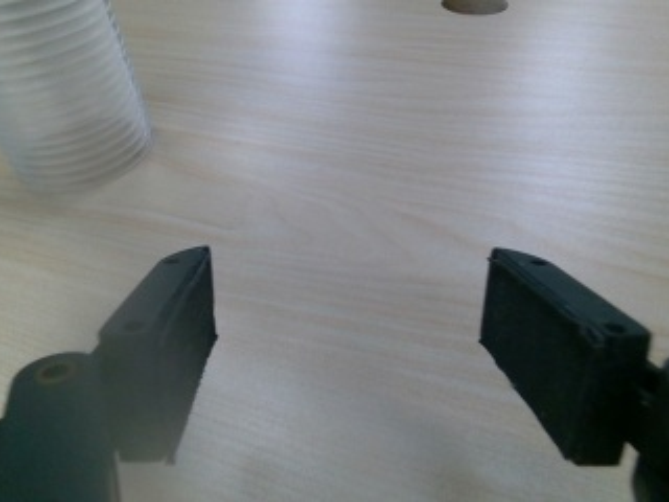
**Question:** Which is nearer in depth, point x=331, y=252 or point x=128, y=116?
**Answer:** Point x=331, y=252

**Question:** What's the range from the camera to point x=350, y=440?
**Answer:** About 12.5 centimeters

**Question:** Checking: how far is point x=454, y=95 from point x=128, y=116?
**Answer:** About 17.1 centimeters

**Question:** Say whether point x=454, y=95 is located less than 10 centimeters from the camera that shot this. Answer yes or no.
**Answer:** No

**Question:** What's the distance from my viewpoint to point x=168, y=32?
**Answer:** About 33.3 centimeters

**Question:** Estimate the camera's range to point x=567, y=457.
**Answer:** About 7.6 centimeters

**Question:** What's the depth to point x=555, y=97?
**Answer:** About 25.0 centimeters

